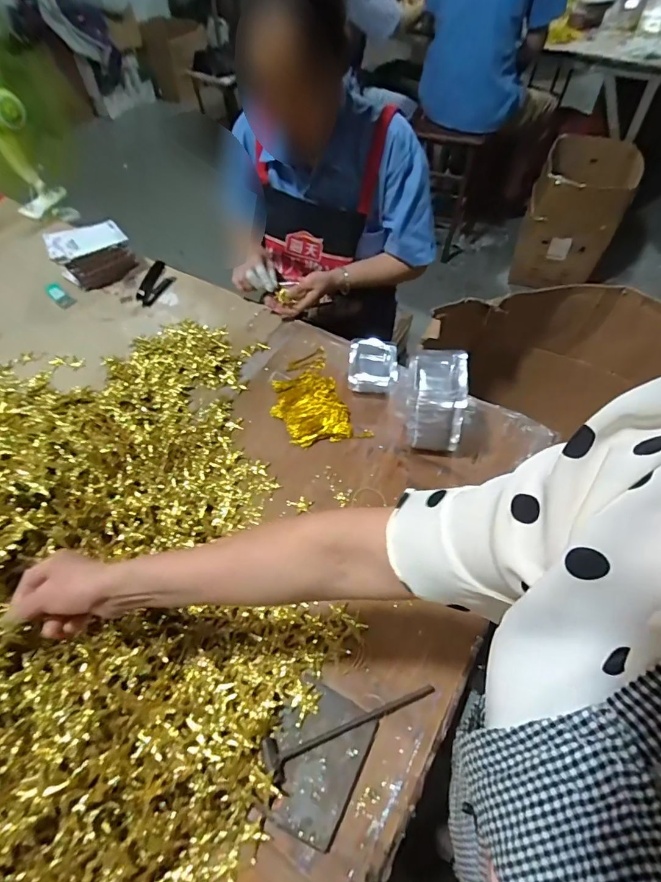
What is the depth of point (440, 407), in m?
0.630
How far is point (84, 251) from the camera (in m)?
0.895
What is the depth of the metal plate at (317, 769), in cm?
47.7
